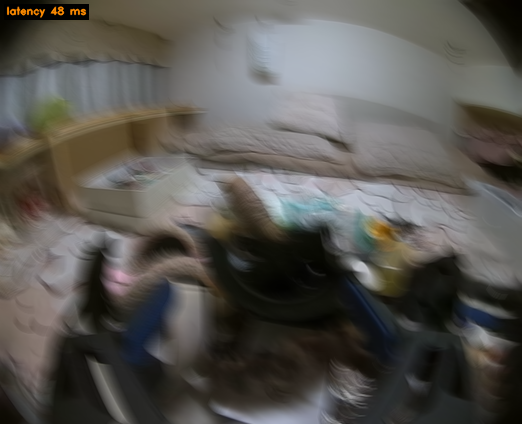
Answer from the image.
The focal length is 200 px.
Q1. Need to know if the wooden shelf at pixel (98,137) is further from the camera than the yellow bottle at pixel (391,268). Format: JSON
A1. {"value": true}

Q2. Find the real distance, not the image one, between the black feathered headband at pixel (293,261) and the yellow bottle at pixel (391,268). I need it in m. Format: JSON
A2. {"value_m": 0.135}

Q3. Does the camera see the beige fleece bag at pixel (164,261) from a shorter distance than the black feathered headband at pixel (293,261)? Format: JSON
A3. {"value": true}

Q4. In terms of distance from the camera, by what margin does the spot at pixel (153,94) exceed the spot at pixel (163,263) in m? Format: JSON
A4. {"value_m": 0.822}

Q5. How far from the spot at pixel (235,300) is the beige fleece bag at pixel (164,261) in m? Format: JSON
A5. {"value_m": 0.112}

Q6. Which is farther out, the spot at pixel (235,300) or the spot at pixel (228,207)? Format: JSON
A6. {"value": "spot at pixel (228,207)"}

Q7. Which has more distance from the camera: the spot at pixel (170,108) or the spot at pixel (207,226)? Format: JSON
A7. {"value": "spot at pixel (170,108)"}

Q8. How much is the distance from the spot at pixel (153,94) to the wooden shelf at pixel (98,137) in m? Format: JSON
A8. {"value_m": 0.612}

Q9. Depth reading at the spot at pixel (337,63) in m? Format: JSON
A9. {"value_m": 0.857}

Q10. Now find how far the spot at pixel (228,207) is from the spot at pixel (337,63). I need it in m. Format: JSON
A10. {"value_m": 1.212}

